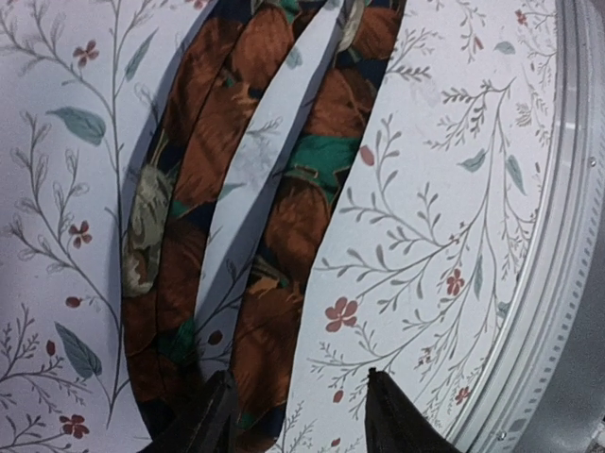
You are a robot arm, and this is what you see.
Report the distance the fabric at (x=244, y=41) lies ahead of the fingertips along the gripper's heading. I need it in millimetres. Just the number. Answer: 92
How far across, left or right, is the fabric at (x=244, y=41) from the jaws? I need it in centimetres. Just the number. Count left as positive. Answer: +2.6
